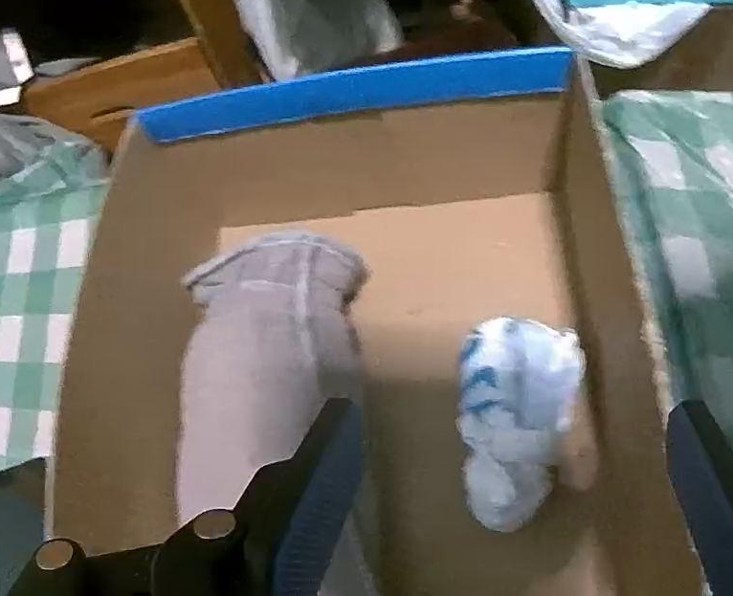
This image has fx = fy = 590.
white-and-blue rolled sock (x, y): (517,415)
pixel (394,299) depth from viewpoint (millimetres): 321
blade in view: False.
